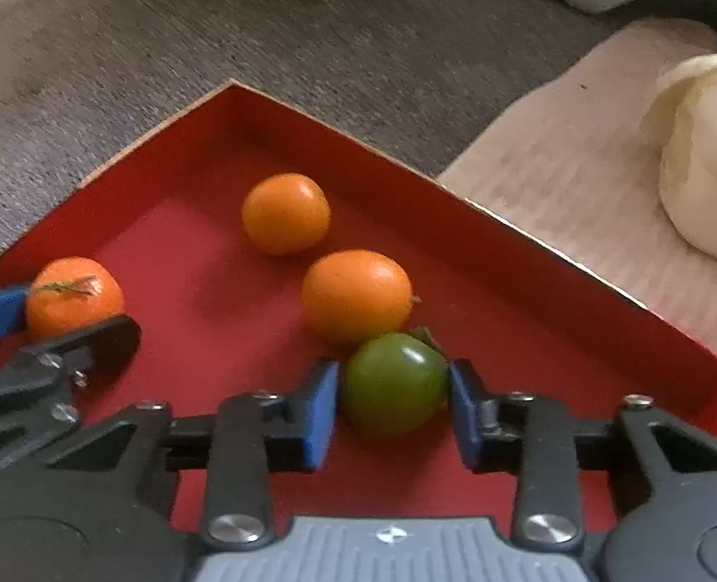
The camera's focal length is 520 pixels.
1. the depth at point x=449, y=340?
I'd say 0.184 m.
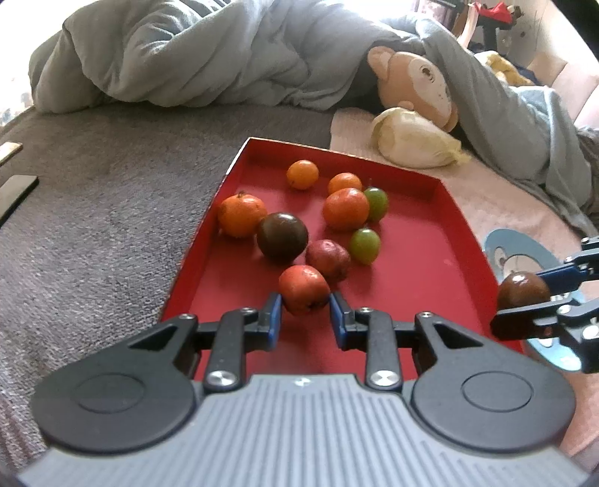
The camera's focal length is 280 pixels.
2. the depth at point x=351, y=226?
I'd say 0.237 m.
